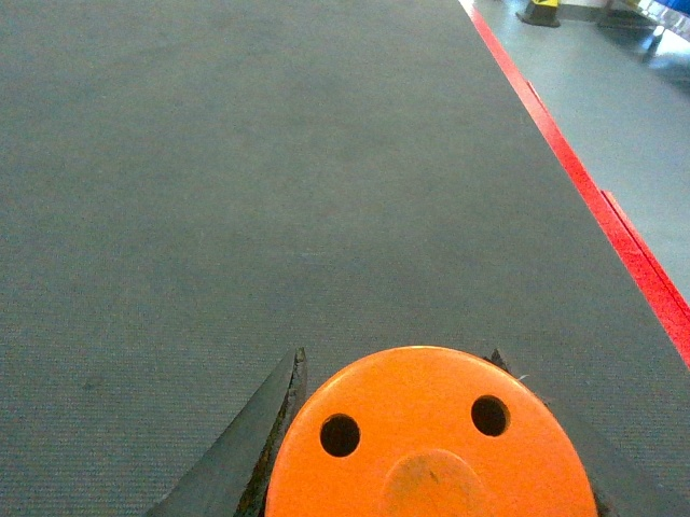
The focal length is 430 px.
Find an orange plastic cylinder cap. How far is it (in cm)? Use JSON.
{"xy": [430, 444], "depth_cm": 6.3}
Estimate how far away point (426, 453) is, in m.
0.063
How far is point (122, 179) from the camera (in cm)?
38.6
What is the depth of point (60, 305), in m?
0.286
